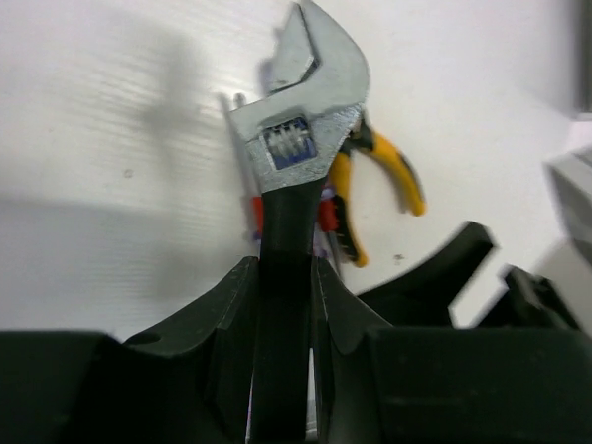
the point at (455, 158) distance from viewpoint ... 31.2 cm
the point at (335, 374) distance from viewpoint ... 6.2 cm
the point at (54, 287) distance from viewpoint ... 17.7 cm
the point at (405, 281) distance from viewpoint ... 20.5 cm
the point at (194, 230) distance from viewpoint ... 20.7 cm
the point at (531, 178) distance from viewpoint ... 38.4 cm
